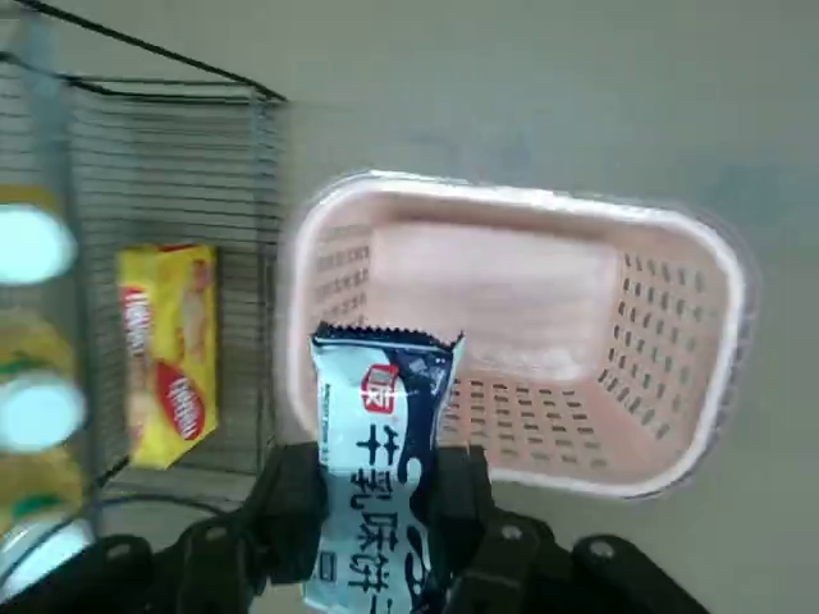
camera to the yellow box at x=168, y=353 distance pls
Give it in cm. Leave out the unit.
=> 44.6
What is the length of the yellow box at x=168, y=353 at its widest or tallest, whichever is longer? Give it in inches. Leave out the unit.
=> 8.0
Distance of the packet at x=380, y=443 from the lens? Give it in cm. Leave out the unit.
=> 11.9
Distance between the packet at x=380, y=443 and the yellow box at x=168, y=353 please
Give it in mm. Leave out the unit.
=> 391
